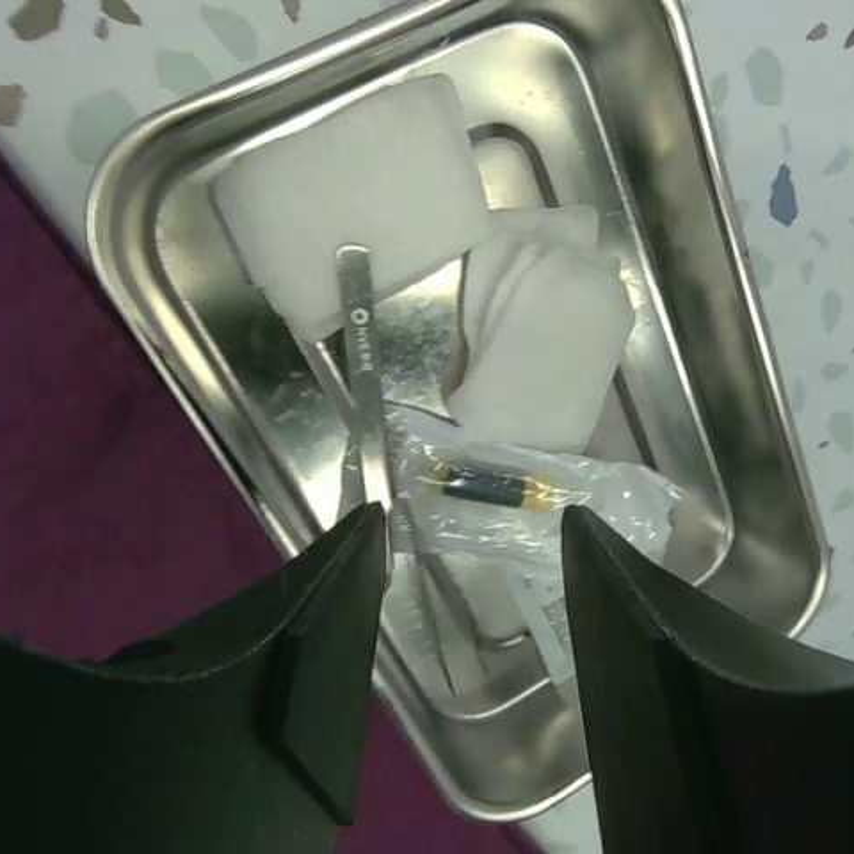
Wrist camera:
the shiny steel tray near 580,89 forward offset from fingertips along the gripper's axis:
0.144 metres
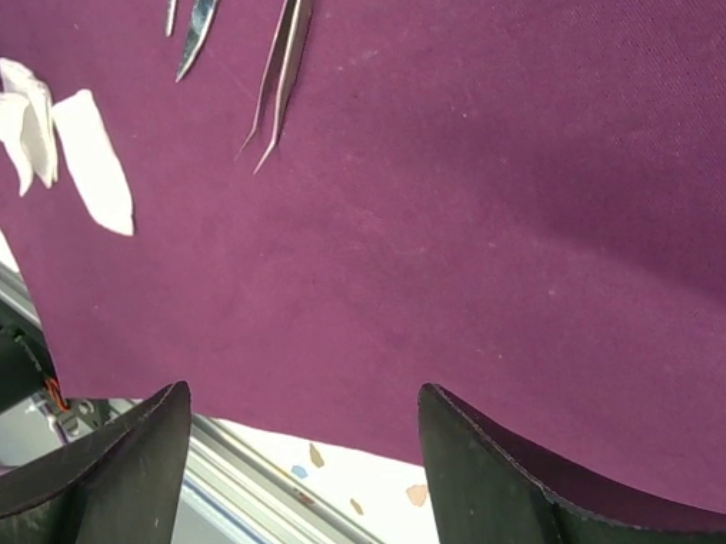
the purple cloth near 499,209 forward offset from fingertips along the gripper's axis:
0.073 metres
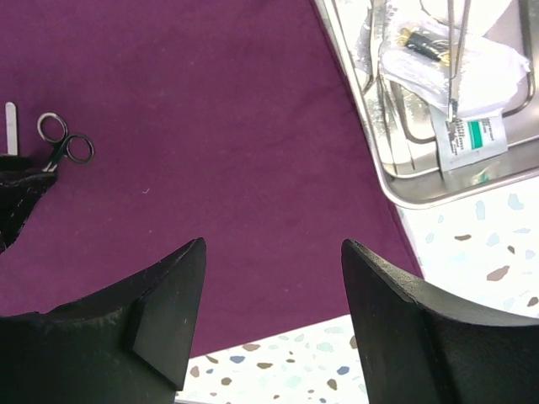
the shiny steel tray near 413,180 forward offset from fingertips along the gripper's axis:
0.109 metres
